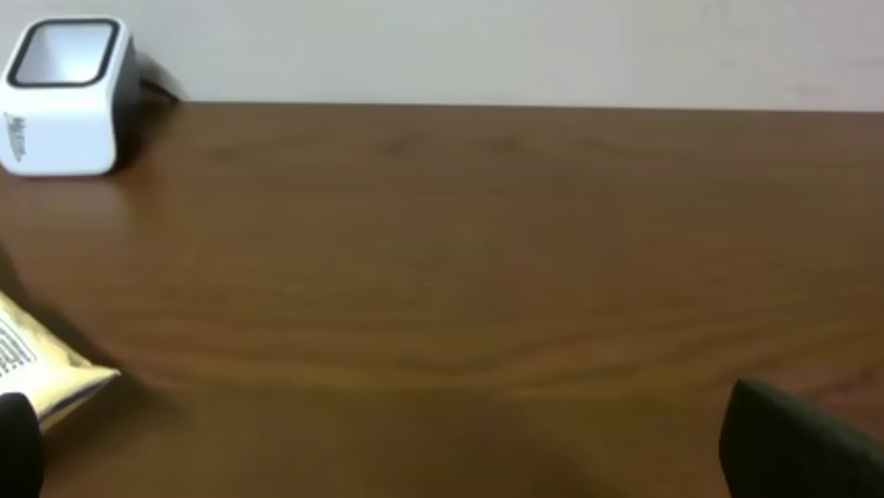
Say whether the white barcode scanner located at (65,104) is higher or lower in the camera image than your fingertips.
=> Higher
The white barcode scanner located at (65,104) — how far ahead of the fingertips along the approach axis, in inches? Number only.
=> 15.0
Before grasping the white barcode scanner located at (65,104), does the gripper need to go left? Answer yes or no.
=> Yes
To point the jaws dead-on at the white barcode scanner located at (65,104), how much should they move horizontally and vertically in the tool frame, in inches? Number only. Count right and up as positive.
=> (-8.4, -2.3)
